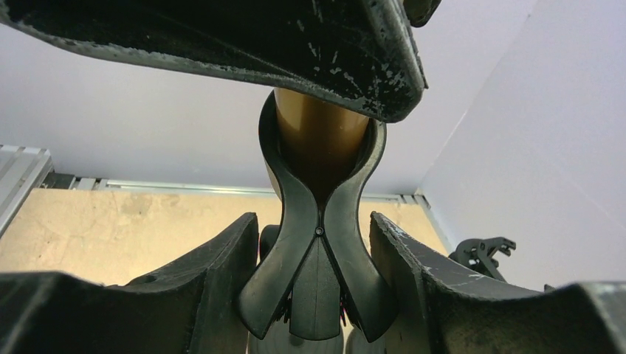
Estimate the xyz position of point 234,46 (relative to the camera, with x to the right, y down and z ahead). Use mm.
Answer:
(-18, -29, 68)

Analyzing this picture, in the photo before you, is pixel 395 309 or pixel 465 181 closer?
pixel 395 309

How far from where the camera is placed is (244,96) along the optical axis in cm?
52.8

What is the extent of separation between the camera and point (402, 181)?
2.429 ft

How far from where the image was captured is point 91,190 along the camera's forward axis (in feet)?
1.683

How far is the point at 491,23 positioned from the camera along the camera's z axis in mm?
517

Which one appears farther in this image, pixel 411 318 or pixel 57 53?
pixel 57 53

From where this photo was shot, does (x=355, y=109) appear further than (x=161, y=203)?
No

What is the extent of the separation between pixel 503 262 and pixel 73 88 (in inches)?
29.04

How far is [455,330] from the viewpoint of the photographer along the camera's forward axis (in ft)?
0.172

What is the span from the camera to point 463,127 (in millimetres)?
642

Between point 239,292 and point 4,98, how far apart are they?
0.601 meters

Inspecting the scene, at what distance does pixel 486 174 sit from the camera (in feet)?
1.918

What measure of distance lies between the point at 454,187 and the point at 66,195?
69.6 cm

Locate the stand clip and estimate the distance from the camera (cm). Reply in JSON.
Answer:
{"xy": [317, 243], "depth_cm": 10.6}

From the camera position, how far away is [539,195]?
0.488 m

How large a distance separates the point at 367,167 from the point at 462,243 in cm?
29.0

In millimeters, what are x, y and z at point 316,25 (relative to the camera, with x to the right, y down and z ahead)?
(-1, -30, 62)
